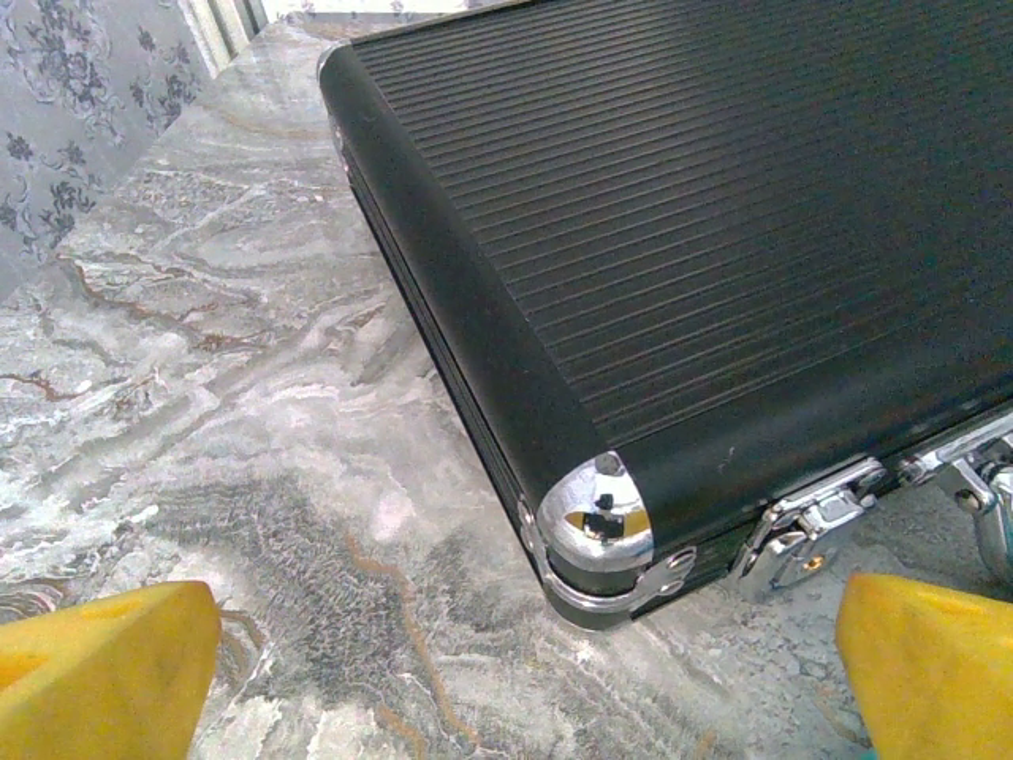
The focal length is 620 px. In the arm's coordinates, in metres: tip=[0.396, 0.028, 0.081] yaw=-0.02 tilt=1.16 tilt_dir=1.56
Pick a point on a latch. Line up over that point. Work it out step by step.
Latch: at (806, 523)
Going straight down, the gripper lands at: (533, 716)
Gap right in the image: about 0.054 m
Gap up in the image: about 0.023 m
Image right, in the arm's axes = (cos(yaw), sin(yaw)) = (cos(-0.02), sin(-0.02)) = (1.000, -0.020)
Image up, in the arm's axes = (-sin(yaw), cos(yaw)) = (0.020, 1.000)
Move = gap right * image right + gap up * image up = 0.054 * (1.000, -0.020) + 0.023 * (0.020, 1.000) = (0.054, 0.022) m
New position = tip + move = (0.396, 0.028) + (0.054, 0.022) = (0.450, 0.050) m
Length of the move = sqrt(0.054^2 + 0.022^2) = 0.058 m
Already lined up (within 0.02 m)? 0.058 >= 0.02, so no
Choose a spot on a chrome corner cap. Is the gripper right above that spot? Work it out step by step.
Chrome corner cap: at (600, 515)
Going straight down, the gripper lands at: (533, 716)
Gap right in the image: about 0.014 m
Gap up in the image: about 0.017 m
Image right, in the arm's axes = (cos(yaw), sin(yaw)) = (cos(-0.02), sin(-0.02)) = (1.000, -0.020)
Image up, in the arm's axes = (-sin(yaw), cos(yaw)) = (0.020, 1.000)
Move = gap right * image right + gap up * image up = 0.014 * (1.000, -0.020) + 0.017 * (0.020, 1.000) = (0.014, 0.017) m
New position = tip + move = (0.396, 0.028) + (0.014, 0.017) = (0.410, 0.045) m
Length of the move = sqrt(0.014^2 + 0.017^2) = 0.022 m
Lined up (within 0.02 m)? 0.022 >= 0.02, so no
